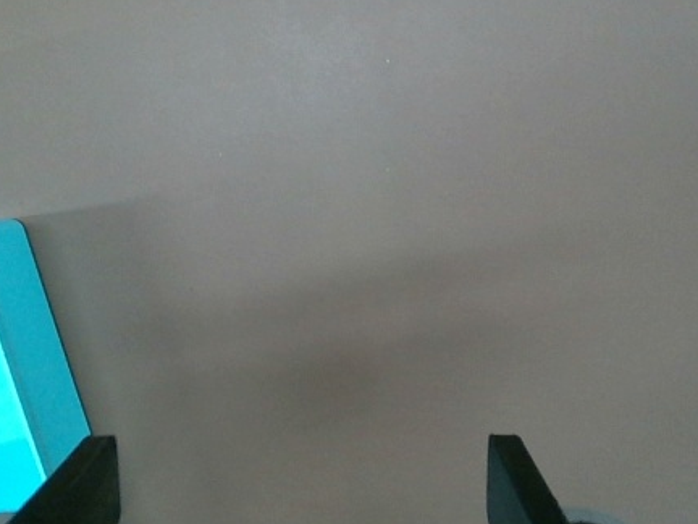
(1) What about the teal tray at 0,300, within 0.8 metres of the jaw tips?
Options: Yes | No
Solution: Yes
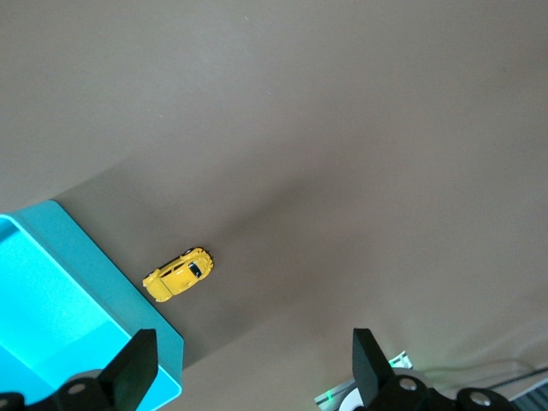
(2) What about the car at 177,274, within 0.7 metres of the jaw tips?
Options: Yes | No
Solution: Yes
